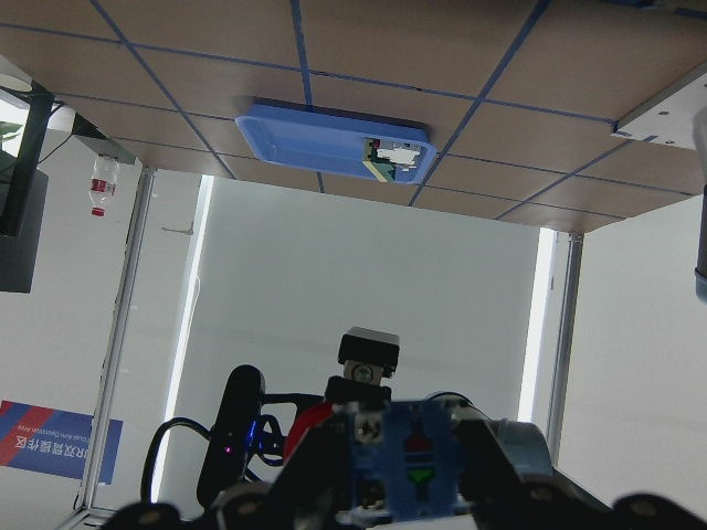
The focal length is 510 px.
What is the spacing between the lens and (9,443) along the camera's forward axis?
241.6cm

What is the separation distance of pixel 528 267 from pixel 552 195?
56.13 inches

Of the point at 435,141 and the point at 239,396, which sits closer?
the point at 239,396

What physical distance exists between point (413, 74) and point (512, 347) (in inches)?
78.92

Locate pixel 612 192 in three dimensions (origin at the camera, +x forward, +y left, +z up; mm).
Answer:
(1018, -509, 144)

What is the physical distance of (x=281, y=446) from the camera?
1.112ft

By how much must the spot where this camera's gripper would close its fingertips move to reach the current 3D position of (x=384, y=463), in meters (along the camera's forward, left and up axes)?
(-0.021, 0.004, 0.004)

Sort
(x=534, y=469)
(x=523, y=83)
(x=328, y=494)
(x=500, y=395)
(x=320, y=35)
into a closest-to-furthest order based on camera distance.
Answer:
(x=328, y=494), (x=534, y=469), (x=320, y=35), (x=523, y=83), (x=500, y=395)

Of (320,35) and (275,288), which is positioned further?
(275,288)

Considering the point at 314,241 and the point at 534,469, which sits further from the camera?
the point at 314,241

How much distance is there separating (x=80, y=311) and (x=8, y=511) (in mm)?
990

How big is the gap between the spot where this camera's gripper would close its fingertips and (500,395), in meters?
2.428

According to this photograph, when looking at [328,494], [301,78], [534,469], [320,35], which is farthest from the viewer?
[301,78]

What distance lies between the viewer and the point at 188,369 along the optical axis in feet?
8.061

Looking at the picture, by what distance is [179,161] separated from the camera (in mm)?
1274

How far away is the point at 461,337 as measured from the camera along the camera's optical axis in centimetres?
244.3

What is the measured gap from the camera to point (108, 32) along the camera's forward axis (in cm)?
65.8

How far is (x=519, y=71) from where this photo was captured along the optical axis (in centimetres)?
60.5

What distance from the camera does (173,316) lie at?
2468mm

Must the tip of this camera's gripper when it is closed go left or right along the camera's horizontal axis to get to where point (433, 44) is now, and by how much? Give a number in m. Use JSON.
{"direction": "right", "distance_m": 0.075}

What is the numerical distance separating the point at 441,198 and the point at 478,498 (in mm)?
1167

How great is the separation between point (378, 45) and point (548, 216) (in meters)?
0.846

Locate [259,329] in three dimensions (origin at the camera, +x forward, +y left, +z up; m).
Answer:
(2.465, 0.464, -0.310)

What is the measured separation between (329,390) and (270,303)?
2309 millimetres

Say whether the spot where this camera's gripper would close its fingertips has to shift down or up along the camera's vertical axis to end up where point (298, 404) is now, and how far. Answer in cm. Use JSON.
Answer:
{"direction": "down", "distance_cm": 4.0}

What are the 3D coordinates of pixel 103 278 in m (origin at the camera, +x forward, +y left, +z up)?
(2.476, 1.217, -0.066)

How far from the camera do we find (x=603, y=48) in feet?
1.752
